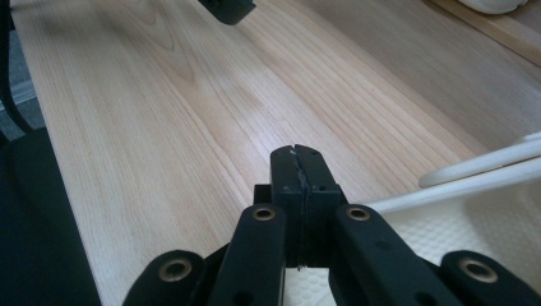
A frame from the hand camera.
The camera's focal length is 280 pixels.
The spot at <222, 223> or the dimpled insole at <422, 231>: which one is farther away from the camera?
spot at <222, 223>
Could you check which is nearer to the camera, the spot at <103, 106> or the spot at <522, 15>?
spot at <103, 106>
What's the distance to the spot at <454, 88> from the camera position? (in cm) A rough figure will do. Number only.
20
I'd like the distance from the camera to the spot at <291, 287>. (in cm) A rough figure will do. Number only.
11
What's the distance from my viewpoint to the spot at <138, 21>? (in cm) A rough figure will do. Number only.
24
